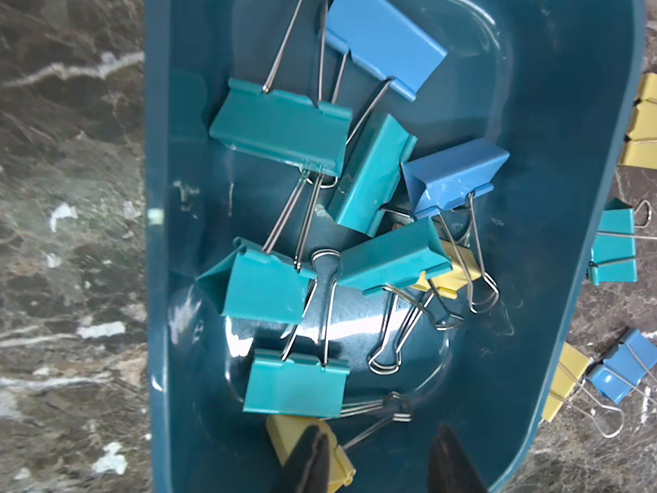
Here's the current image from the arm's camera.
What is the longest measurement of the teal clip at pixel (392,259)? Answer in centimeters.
5.1 cm.
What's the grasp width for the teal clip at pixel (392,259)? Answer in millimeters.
27 mm.
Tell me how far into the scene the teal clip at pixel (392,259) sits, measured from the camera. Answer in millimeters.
167 mm.
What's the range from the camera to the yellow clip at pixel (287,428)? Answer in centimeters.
17.7 cm.
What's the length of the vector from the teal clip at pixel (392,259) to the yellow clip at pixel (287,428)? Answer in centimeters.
9.3 cm.
